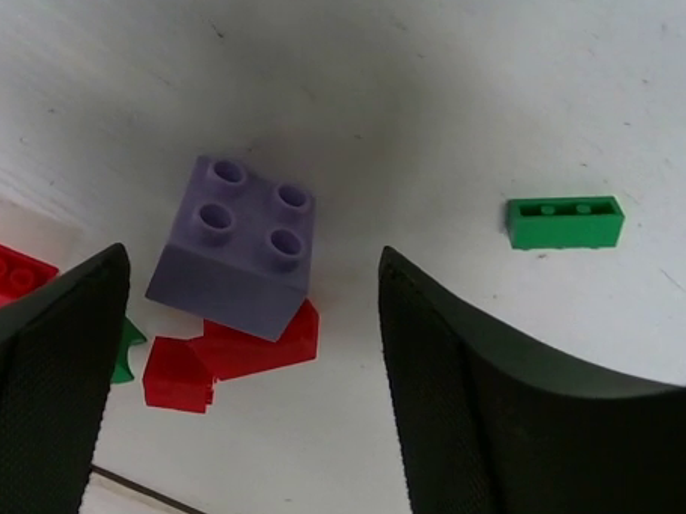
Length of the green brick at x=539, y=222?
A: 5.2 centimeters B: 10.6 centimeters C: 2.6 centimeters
C
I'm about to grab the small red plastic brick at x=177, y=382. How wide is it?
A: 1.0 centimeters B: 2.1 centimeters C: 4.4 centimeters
B
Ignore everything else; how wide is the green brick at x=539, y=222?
1.2 centimeters
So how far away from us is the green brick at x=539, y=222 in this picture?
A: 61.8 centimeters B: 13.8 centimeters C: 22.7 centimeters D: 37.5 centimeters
B
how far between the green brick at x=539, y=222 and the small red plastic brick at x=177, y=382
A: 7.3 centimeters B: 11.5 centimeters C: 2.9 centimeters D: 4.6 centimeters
B
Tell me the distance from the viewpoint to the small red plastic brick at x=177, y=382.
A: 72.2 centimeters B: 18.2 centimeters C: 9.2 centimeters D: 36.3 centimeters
B
